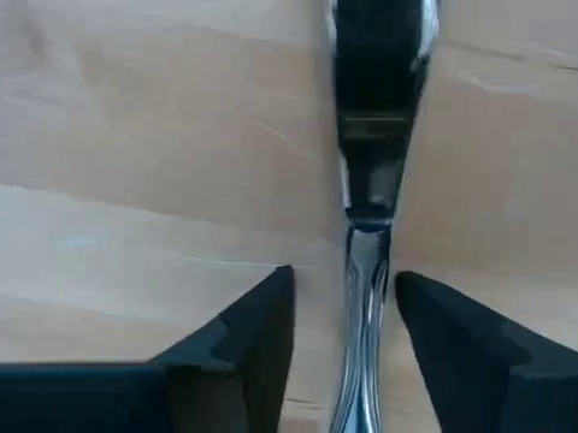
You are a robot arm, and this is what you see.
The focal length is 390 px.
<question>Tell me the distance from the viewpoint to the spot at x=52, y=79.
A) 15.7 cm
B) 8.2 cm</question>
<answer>B</answer>
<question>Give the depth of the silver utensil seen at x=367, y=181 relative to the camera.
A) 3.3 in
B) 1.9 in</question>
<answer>A</answer>
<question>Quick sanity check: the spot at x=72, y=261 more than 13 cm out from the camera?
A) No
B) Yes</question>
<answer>A</answer>
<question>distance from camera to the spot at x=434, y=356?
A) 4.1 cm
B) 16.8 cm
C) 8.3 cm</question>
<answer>C</answer>
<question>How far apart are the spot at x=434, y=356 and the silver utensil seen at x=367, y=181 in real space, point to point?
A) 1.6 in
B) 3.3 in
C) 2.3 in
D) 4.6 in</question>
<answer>A</answer>
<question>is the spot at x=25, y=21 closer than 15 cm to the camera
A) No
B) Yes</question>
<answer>B</answer>
